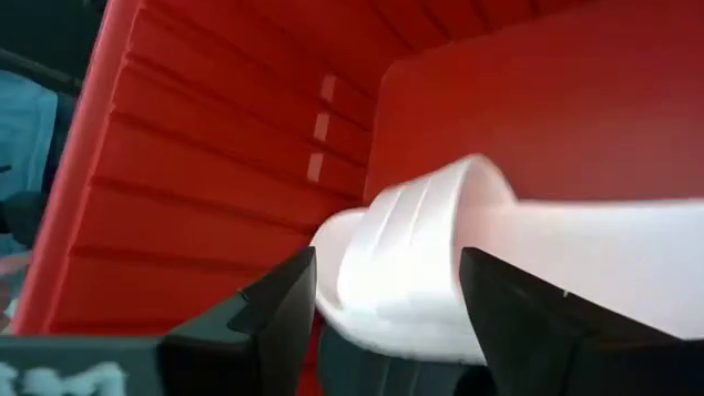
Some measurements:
**is pixel 94,159 nearer to camera compared to pixel 318,161
Yes or no?**
Yes.

**What's the depth of pixel 154,307 in this frame? Give it in cm.**
17.9 cm.

**Which is further into the scene, pixel 146,173 or pixel 50,302?**
Pixel 146,173.

